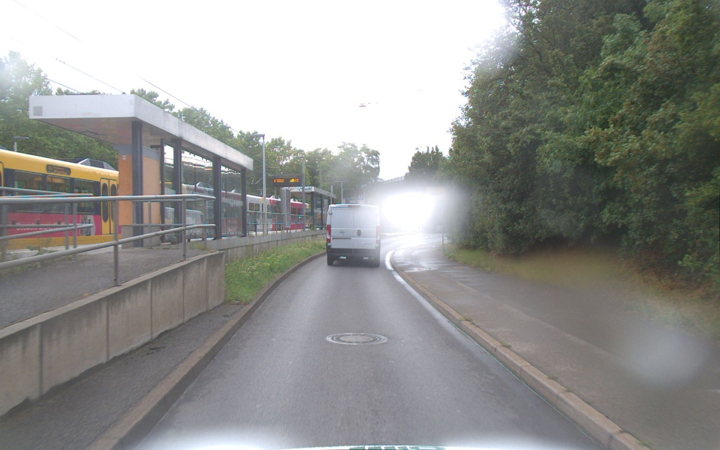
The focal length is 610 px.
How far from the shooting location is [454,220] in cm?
2743

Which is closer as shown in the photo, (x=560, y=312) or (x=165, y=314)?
(x=165, y=314)

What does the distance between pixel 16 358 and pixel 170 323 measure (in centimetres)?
331

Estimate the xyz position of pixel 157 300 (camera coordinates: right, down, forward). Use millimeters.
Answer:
(-2442, 890, 7105)

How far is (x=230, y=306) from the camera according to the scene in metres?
10.2

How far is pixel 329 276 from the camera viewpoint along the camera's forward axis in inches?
701

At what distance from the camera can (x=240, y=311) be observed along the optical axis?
32.0 feet

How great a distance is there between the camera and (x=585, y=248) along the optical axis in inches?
657

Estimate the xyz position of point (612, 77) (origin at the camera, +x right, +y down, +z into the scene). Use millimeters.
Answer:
(4367, -2417, 10711)

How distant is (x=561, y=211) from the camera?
17805 millimetres

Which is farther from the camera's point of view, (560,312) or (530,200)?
(530,200)

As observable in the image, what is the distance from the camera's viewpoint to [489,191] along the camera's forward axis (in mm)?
20691

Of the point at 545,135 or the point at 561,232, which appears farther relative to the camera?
the point at 561,232

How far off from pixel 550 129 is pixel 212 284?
9057mm

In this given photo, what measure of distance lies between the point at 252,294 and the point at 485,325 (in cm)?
448

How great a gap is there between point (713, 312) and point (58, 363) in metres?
8.17

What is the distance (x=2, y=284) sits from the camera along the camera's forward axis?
656 cm

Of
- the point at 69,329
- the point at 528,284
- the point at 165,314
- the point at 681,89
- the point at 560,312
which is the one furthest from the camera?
the point at 528,284

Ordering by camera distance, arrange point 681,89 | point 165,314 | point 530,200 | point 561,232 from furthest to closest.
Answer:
1. point 530,200
2. point 561,232
3. point 681,89
4. point 165,314

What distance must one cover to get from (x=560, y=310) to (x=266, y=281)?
6840 mm

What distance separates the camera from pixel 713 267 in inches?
356

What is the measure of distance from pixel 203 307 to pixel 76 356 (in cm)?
397

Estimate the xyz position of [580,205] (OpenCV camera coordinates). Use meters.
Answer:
(5.47, -0.38, 15.46)
